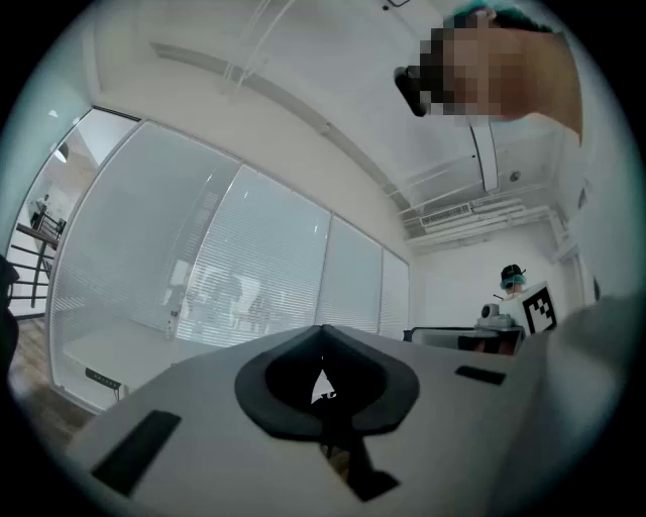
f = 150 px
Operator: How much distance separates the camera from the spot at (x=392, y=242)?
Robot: 9.4 ft
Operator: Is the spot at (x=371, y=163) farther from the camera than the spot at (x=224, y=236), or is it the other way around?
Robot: the spot at (x=371, y=163)
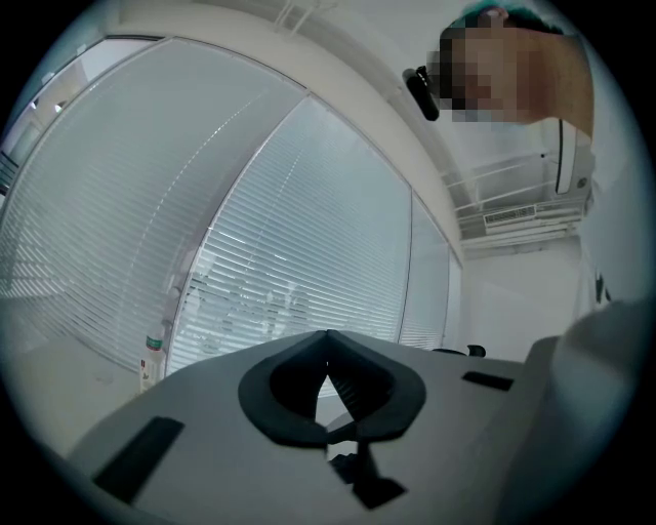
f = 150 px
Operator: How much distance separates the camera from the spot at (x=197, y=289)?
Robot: 1.2 ft
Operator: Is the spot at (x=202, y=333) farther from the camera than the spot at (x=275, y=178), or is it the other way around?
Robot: the spot at (x=275, y=178)
